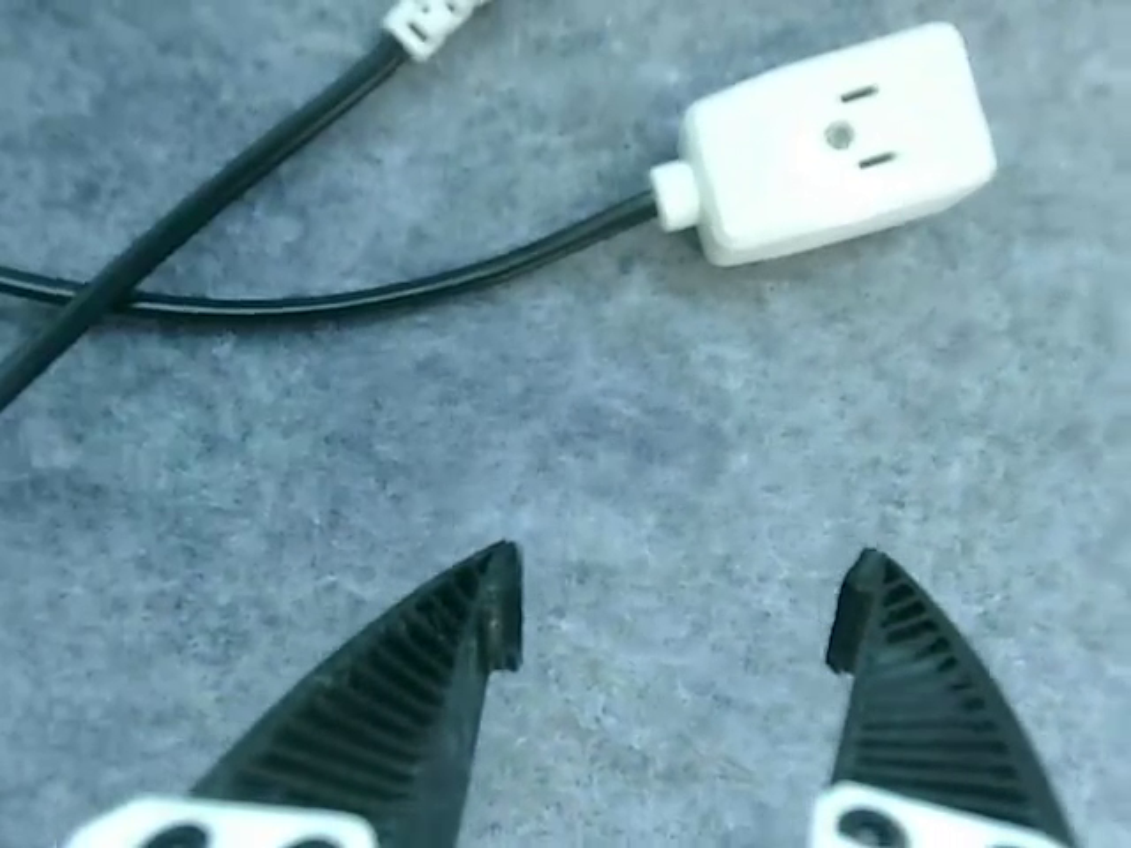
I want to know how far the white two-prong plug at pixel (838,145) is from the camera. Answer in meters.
About 0.134 m.

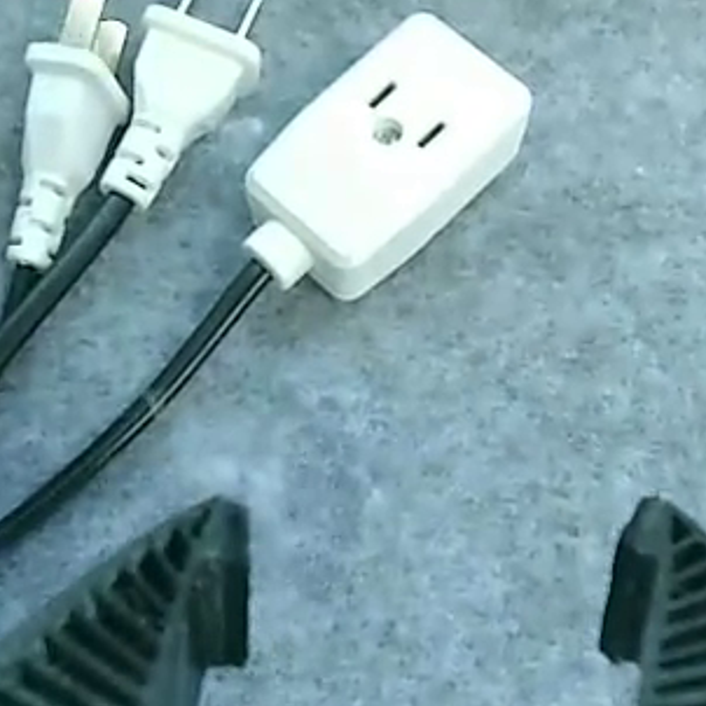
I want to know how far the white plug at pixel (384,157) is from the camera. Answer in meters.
About 0.180 m.

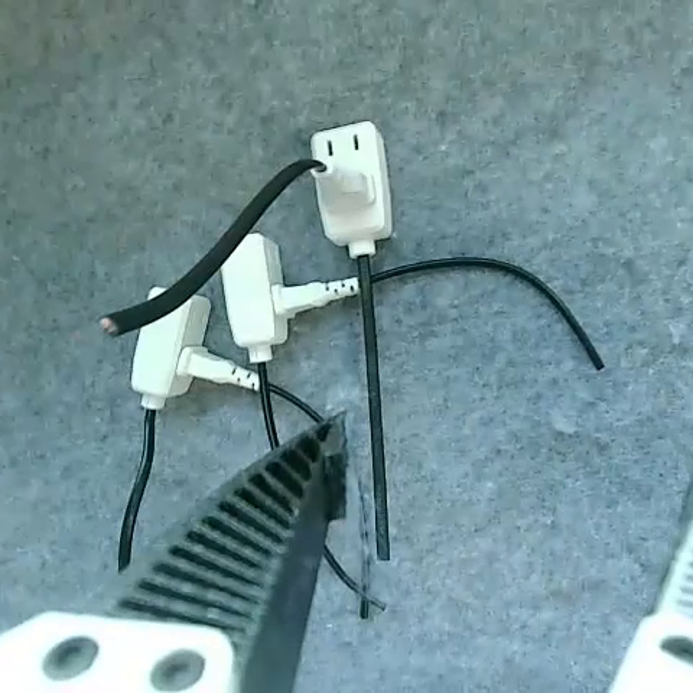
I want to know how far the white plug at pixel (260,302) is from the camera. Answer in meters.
About 0.286 m.

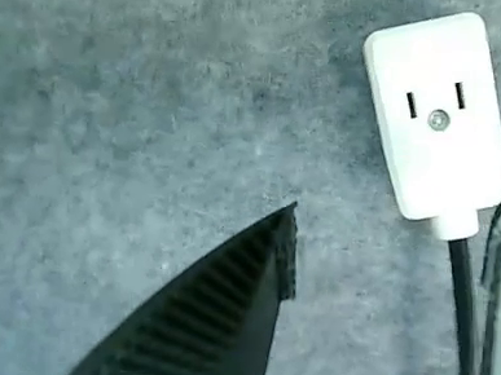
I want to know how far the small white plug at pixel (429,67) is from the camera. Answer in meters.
About 0.140 m.

